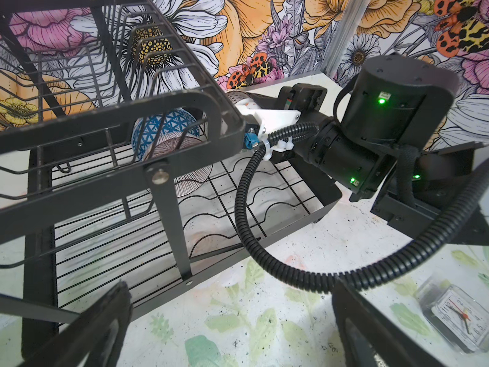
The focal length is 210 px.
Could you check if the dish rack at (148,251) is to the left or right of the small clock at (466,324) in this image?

left

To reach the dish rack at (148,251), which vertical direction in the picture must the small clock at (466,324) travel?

up

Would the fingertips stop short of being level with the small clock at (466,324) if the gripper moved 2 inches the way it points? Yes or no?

yes

